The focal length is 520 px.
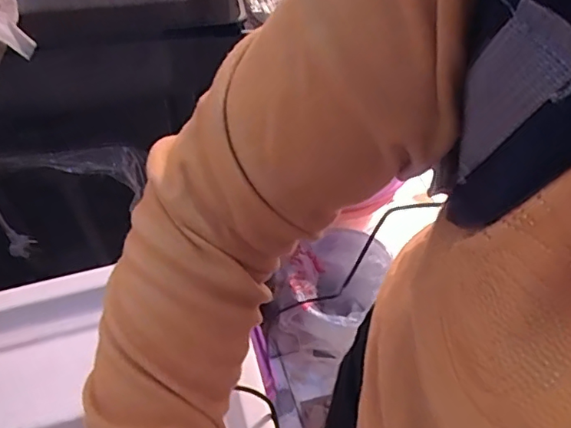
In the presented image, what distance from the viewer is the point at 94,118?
2.132ft

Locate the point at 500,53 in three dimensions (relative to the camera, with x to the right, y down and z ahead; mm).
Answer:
(66, -50, 171)

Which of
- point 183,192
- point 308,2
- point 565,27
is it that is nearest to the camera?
point 565,27

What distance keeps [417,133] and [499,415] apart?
0.107 m

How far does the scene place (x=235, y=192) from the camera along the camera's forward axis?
0.824 feet

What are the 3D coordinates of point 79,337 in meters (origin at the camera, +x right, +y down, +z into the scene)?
(-0.229, 0.137, 0.557)

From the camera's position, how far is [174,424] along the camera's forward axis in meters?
0.264

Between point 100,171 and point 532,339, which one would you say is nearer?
point 532,339

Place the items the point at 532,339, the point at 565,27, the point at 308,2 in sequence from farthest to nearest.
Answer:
the point at 308,2 → the point at 532,339 → the point at 565,27

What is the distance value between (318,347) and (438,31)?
1120 mm

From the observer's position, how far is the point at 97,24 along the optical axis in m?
0.567

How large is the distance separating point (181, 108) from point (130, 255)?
44.1 centimetres

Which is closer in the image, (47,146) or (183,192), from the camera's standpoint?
(183,192)

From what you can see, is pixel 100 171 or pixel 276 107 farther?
pixel 100 171

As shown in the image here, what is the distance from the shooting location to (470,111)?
19.6cm

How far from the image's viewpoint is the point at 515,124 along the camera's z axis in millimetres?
181

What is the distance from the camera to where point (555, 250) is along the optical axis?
0.548 ft

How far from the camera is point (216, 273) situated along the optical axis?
0.907 ft

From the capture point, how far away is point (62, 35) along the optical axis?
0.550 meters

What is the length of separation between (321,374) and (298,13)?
48.43 inches

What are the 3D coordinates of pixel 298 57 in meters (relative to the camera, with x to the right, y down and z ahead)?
(0.005, -0.063, 0.215)

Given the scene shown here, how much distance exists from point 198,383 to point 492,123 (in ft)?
0.621

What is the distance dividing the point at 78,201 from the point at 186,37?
0.982 ft
